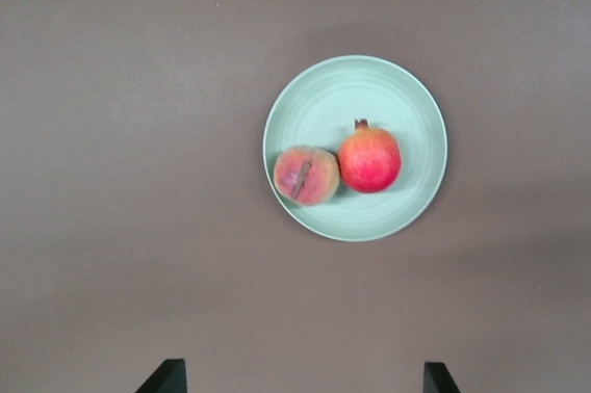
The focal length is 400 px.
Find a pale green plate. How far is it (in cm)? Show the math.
Location: (343, 89)
Edges: (355, 55), (355, 240)
Apparent size = 240 − 55 = 185 px
Physical size ≈ 22.8 cm
Depth = focal length × physical size / apparent size = 400 × 22.8 / 185 = 49.3 cm
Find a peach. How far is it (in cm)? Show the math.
Location: (306, 173)
Edges: (274, 175), (338, 175)
Apparent size = 338 − 274 = 64 px
Physical size ≈ 7.2 cm
Depth = focal length × physical size / apparent size = 400 × 7.2 / 64 = 45.0 cm
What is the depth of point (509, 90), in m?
0.489
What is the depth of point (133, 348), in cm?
61.1
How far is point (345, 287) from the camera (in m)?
0.566
